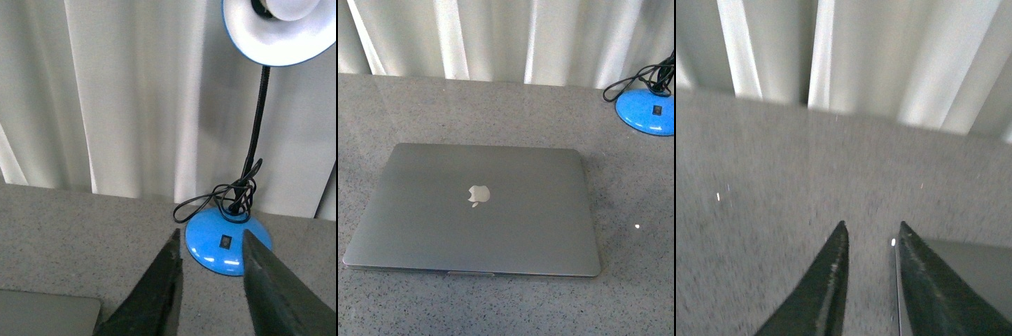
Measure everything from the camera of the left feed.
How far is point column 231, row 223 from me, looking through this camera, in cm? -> 44.0 cm
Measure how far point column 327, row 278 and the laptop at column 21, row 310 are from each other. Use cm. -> 41.4 cm
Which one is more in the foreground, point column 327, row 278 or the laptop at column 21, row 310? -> the laptop at column 21, row 310
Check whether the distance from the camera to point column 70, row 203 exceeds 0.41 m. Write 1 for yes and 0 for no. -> 1
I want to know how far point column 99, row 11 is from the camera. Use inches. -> 14.1 in
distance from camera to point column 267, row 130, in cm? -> 42.8 cm
